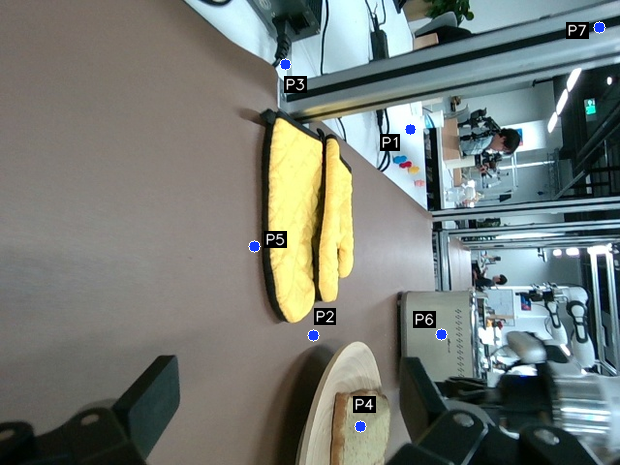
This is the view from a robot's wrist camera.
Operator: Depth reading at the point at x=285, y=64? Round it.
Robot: About 48 cm.
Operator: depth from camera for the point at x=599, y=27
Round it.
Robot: About 32 cm.
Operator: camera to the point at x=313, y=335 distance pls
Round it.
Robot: About 50 cm.
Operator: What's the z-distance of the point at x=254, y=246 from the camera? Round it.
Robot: About 39 cm.
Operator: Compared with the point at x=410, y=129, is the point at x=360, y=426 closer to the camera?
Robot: Yes.
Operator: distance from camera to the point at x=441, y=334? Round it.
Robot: About 88 cm.
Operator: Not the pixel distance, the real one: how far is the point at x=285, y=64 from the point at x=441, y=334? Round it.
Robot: About 69 cm.
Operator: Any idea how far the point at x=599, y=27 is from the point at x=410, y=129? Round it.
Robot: About 99 cm.
